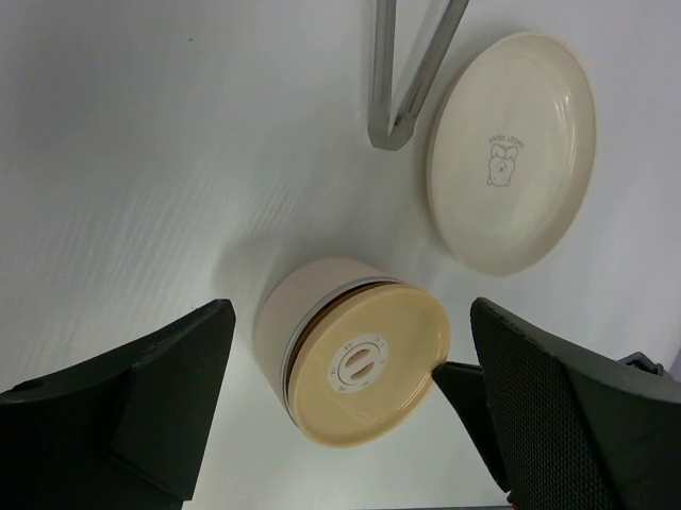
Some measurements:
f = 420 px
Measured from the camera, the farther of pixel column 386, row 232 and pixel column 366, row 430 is pixel column 386, row 232.
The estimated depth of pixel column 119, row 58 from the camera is 0.21m.
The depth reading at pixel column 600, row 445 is 0.07m.
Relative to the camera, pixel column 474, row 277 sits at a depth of 0.39m.
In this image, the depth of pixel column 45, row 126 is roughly 0.21m.
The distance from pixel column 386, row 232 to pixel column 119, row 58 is 0.20m.
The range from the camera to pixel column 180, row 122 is 0.23m.
